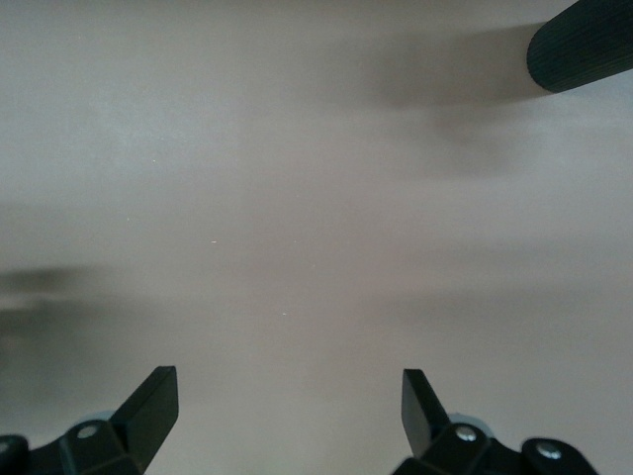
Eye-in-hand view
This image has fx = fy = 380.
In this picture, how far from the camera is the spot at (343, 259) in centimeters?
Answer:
57.3 cm.
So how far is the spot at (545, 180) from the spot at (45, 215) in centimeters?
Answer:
73.9 cm.
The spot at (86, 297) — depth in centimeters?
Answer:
58.9 cm.
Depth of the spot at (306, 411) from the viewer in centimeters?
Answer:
61.9 cm.
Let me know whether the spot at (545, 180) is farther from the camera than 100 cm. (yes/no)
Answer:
No.
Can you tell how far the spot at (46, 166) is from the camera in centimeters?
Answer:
55.5 cm.
